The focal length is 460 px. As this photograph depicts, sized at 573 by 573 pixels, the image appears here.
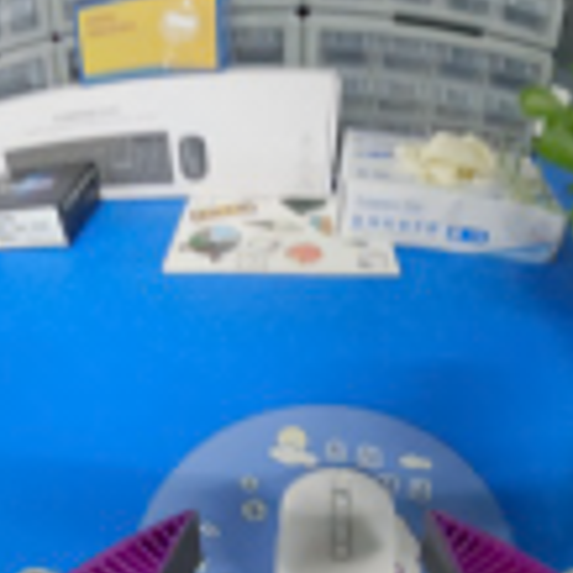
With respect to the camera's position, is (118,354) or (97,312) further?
(97,312)

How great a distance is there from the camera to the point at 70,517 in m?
0.229

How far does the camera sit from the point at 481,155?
1.327 feet

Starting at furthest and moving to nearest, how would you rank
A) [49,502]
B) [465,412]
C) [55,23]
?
[55,23], [465,412], [49,502]

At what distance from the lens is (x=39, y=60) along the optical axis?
0.447m

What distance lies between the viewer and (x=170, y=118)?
43.8cm

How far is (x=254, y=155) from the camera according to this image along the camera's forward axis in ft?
1.513

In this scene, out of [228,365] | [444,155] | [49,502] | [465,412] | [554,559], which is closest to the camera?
[554,559]

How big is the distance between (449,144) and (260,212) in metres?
0.199

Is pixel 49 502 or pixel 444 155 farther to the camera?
pixel 444 155

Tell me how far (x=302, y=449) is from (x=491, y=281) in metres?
0.246

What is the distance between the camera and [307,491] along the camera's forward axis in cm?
23.1

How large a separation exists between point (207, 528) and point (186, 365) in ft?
0.411

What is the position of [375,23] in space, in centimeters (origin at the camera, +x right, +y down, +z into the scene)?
(8.9, -28.0, 42.0)

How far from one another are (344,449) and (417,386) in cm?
7.6

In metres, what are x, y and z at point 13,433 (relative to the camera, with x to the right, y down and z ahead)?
(-0.196, 0.098, 0.272)

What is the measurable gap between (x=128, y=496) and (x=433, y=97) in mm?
487

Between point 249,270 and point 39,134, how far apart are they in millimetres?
303

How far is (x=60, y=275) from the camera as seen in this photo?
0.401m

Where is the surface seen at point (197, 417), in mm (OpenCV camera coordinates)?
(-59, 84, 287)

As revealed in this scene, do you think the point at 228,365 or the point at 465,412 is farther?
the point at 228,365

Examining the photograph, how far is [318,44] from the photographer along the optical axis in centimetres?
43.9

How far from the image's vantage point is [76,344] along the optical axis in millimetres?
335
